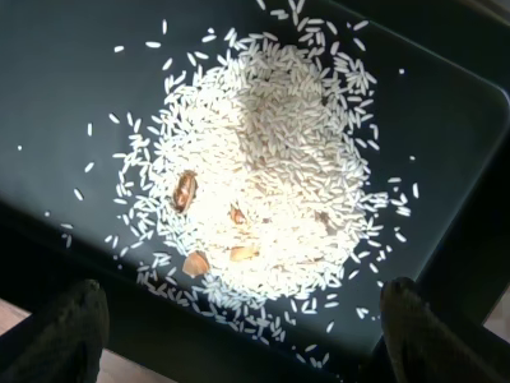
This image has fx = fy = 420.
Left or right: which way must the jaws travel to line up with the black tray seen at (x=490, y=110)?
Right.

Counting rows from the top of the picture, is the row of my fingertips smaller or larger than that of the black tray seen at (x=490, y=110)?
Larger.

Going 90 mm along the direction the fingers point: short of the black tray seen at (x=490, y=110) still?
Yes.

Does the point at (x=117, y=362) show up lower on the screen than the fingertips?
Yes.

